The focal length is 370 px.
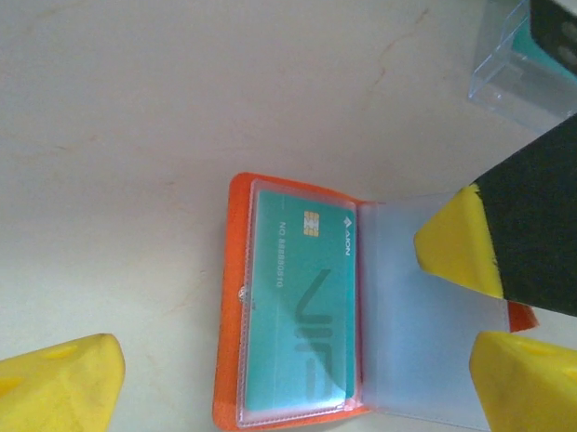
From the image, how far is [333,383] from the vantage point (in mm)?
155

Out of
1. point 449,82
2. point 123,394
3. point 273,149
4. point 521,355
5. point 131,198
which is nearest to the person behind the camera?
point 521,355

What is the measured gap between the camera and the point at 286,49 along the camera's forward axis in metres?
0.21

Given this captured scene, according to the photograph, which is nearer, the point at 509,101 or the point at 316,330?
the point at 316,330

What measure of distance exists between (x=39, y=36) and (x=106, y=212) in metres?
0.10

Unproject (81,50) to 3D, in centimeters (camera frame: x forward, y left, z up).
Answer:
(18.3, 10.4, 8.4)

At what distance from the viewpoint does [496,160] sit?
0.749 ft

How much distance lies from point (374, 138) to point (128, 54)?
0.14 meters

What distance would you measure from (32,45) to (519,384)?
23.4 cm

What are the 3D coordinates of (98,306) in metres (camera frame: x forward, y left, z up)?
(0.157, 0.082, -0.039)

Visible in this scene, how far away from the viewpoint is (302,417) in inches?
5.66

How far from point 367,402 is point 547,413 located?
4.26 inches

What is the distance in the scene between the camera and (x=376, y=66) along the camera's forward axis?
22.4cm

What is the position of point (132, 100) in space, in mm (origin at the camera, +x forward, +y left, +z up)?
(183, 78, 58)

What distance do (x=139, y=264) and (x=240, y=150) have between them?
75 millimetres

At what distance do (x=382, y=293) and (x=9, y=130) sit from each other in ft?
0.61

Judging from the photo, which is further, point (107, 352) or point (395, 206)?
point (395, 206)

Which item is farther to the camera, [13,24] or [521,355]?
[13,24]

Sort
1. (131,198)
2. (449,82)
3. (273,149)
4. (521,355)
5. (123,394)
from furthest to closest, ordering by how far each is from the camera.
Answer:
(449,82) → (273,149) → (131,198) → (123,394) → (521,355)

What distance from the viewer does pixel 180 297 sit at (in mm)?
165

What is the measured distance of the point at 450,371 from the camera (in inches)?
5.73

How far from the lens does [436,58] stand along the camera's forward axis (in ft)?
0.78

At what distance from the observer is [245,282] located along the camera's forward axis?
0.14 meters
